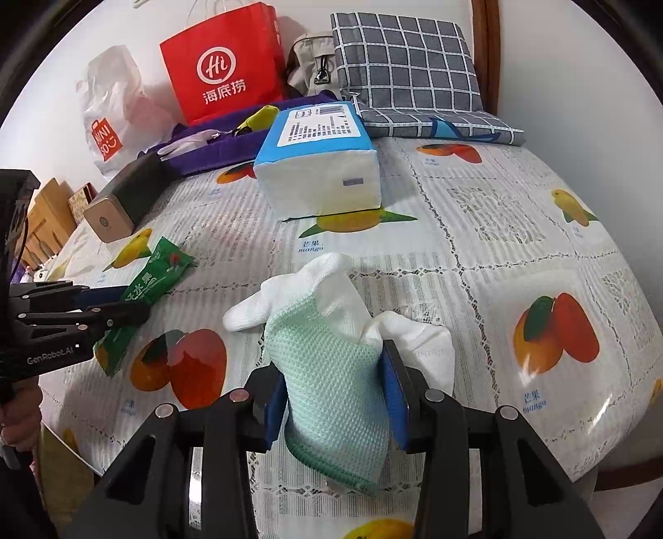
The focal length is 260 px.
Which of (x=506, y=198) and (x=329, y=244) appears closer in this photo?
(x=329, y=244)

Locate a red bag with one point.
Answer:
[221, 66]

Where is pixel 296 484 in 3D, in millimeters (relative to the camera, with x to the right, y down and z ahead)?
(-19, 93, 89)

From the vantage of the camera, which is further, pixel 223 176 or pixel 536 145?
pixel 536 145

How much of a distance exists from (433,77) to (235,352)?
1.671ft

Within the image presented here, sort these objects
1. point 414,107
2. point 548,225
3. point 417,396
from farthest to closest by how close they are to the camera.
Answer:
point 414,107, point 548,225, point 417,396

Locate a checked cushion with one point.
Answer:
[402,62]

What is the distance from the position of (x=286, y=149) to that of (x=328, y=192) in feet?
0.150

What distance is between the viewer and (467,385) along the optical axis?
0.356 ft

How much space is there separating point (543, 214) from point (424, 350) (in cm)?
19.6

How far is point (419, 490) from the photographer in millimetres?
83

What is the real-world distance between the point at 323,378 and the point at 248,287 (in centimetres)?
9.7

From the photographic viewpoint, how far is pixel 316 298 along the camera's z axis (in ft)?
0.359

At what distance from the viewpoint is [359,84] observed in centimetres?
33.3

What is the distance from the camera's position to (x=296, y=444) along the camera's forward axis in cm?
7.8

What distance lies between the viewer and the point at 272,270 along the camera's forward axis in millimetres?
169

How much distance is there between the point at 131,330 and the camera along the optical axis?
148mm

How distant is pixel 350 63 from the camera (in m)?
0.307

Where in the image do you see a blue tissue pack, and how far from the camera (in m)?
(319, 169), 0.169 m

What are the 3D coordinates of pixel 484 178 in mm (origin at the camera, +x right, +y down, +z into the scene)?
(155, -109, 221)
